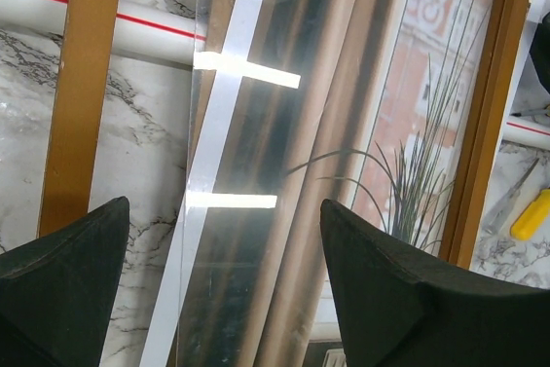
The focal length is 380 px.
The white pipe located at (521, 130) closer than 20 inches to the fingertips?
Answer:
Yes.
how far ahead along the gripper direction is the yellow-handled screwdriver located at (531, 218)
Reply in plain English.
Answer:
Estimated 5.6 inches.
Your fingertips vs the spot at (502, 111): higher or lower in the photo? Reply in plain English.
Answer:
In the photo, the fingertips appear lower than the spot at (502, 111).
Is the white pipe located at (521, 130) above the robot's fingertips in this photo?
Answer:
Yes.
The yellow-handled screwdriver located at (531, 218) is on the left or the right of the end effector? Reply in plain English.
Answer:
That's right.
